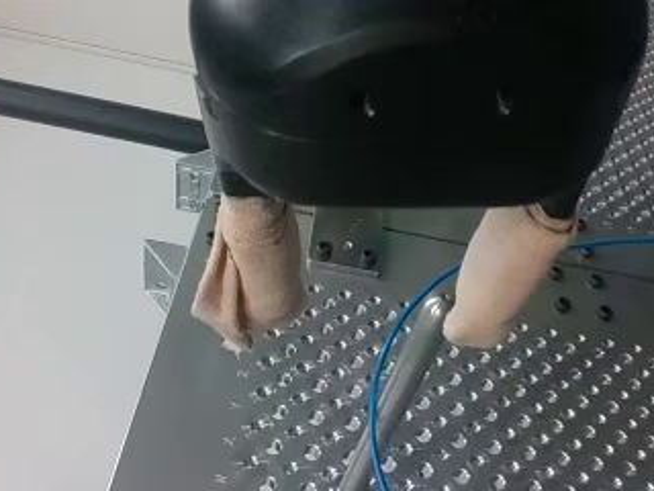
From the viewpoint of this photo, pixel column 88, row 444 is 1011 mm away.
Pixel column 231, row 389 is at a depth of 338 mm.
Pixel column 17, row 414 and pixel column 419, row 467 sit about 913 mm from each other.
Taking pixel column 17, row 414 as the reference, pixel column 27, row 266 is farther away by 197 mm.
